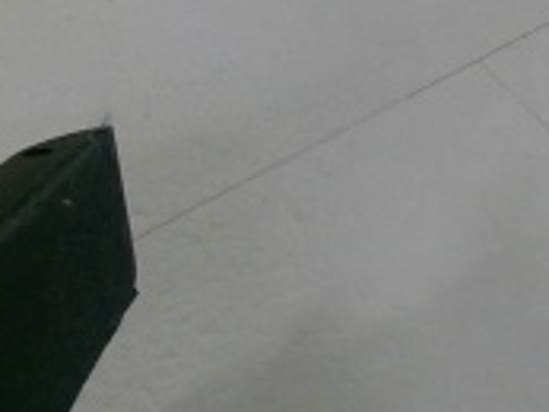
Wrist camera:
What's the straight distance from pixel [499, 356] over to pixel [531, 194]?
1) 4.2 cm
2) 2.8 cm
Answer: 1) 4.2 cm
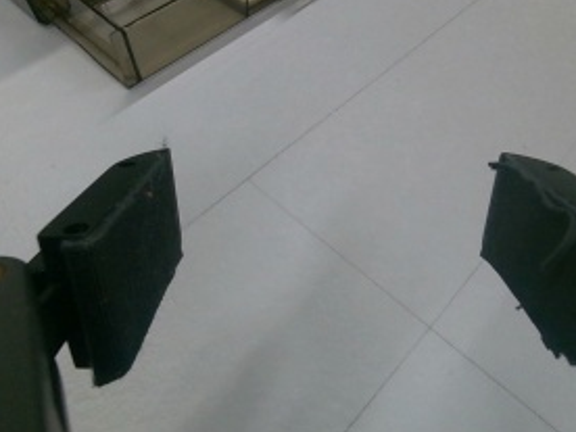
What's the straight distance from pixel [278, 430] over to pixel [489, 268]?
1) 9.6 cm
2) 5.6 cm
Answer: 1) 9.6 cm
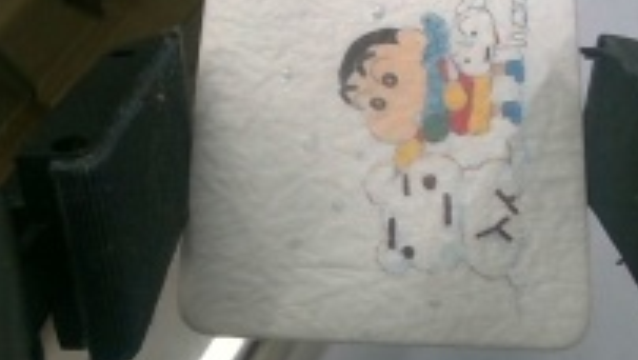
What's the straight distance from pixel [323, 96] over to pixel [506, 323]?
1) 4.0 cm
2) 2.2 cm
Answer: 1) 4.0 cm
